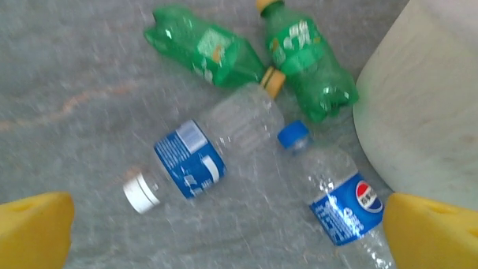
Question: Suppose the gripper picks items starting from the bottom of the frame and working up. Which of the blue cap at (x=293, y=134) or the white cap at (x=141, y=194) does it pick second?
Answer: The blue cap

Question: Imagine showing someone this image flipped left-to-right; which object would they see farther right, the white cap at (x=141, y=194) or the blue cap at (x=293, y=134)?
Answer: The white cap

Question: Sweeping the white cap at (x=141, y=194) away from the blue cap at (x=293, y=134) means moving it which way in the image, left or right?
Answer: Left

